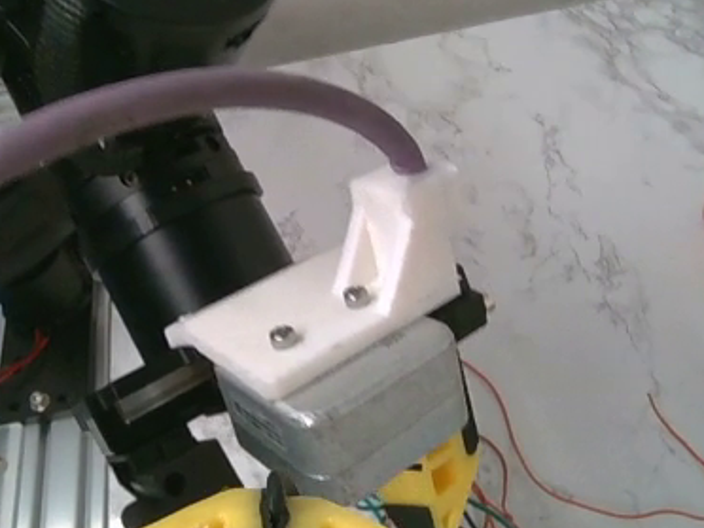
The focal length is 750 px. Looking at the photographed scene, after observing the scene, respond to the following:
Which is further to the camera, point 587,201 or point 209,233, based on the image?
point 587,201

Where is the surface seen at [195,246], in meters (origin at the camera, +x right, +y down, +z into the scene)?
(-0.046, -0.005, 0.214)

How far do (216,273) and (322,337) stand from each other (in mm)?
65

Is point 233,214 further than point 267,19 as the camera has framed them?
No

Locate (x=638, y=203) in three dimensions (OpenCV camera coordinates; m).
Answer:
(0.213, -0.046, 0.587)

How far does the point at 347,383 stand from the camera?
15.4 centimetres

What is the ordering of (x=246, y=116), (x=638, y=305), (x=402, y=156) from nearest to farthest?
(x=402, y=156) < (x=638, y=305) < (x=246, y=116)

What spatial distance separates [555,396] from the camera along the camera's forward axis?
0.492 metres

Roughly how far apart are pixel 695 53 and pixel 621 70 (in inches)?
2.65

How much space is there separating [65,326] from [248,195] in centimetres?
36.3

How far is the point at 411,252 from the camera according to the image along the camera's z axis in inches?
6.32

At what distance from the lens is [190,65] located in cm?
16.2

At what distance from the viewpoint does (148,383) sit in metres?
0.198

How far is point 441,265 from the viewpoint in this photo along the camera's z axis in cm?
16.5

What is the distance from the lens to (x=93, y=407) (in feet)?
0.671

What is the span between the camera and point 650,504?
1.466 ft

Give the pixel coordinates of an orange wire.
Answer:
(616, 515)

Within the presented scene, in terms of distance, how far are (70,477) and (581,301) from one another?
14.37 inches
